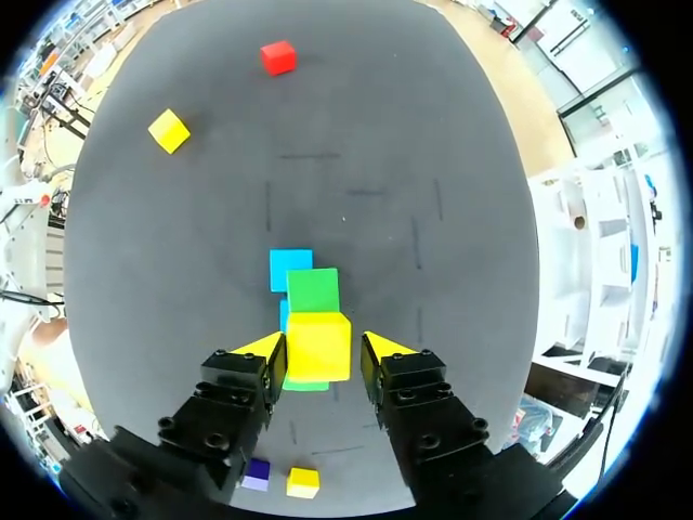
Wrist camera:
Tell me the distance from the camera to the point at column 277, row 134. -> 19.1 cm.
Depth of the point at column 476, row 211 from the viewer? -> 20.8 cm.
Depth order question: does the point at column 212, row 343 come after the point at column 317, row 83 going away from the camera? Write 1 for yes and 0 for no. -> 0
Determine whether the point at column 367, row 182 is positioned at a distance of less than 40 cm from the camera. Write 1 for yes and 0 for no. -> 1
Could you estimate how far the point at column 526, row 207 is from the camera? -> 21.9 cm.
